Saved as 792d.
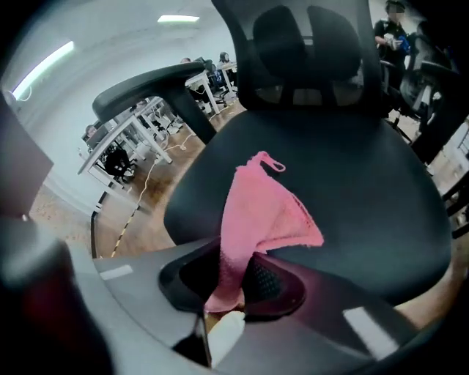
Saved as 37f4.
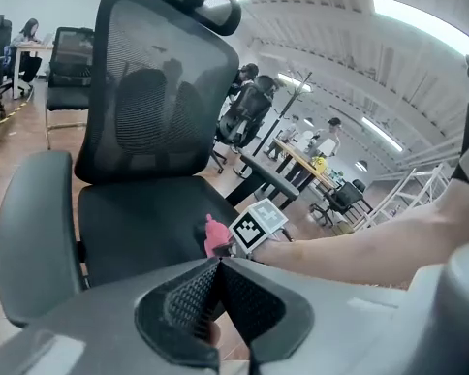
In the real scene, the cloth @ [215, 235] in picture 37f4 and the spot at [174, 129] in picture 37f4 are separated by 35.1 cm, point to point.
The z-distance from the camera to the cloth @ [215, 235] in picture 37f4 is 37.8 cm.
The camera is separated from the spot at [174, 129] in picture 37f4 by 43.0 cm.
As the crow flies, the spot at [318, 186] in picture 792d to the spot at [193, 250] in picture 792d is 15.1 cm.
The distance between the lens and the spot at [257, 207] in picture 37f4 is 28.1 cm.
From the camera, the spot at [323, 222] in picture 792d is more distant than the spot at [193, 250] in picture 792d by 3.3 cm.
